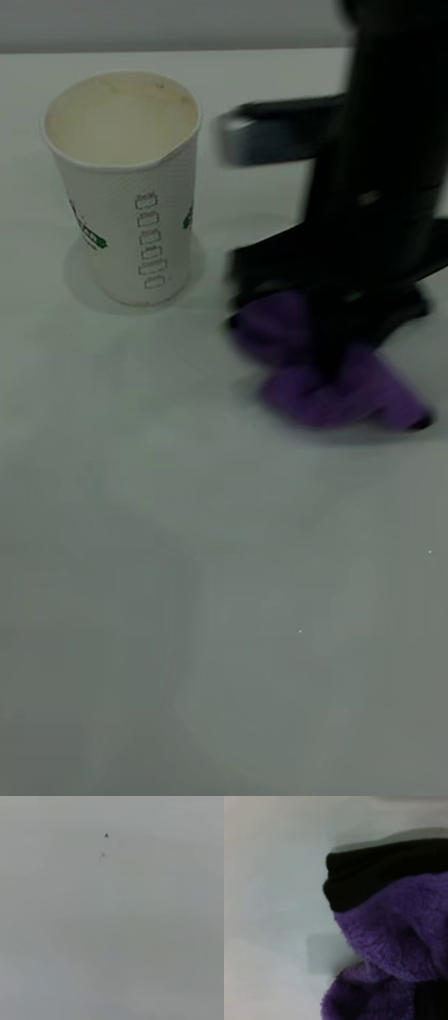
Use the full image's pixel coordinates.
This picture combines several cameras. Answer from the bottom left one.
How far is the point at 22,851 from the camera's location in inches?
22.17

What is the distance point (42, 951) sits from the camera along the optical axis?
518 mm

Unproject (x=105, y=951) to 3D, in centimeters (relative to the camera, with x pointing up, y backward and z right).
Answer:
(-3.6, -51.6, -0.5)

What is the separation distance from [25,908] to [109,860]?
0.086 m

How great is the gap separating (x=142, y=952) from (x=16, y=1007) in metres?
0.112

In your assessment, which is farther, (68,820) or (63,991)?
(68,820)

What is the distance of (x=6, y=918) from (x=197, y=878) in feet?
0.556

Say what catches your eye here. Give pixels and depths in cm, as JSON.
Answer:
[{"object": "table", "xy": [84, 926], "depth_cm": 52.8}]

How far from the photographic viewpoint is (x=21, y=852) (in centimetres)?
56.3

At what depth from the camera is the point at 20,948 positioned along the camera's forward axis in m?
0.520

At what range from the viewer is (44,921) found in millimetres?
531

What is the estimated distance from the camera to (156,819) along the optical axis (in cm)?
57.5

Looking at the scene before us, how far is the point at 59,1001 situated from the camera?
0.498 m

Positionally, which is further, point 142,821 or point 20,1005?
point 142,821

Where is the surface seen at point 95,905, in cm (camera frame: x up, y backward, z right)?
(0.3, -53.6, -1.4)

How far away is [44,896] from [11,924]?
0.037 meters

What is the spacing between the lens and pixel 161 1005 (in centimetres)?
49.4

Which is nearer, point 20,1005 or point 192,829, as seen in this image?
point 20,1005
